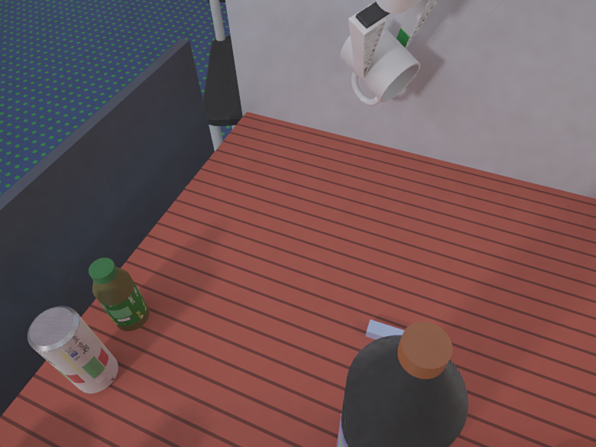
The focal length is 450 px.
From the mug located at x=383, y=69 to the can located at x=72, y=349 it is 505mm.
From the viewpoint of this photo, the bottle located at x=118, y=295 is 560mm away.
Seen from the camera, the can located at x=72, y=349 lies at a depth of 485mm.
